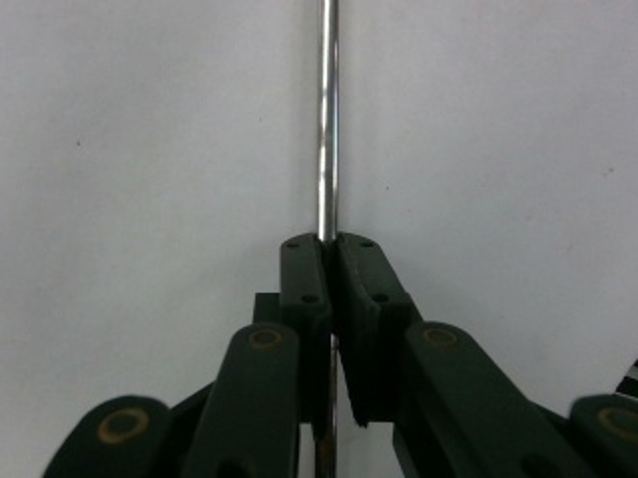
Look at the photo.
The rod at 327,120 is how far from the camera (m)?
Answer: 0.107 m.
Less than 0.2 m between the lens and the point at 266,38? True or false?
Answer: True.
